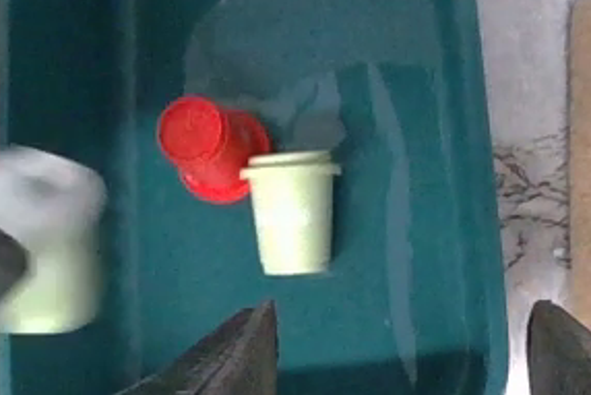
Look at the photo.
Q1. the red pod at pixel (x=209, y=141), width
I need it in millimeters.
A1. 33

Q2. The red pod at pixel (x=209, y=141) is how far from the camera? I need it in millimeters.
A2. 280

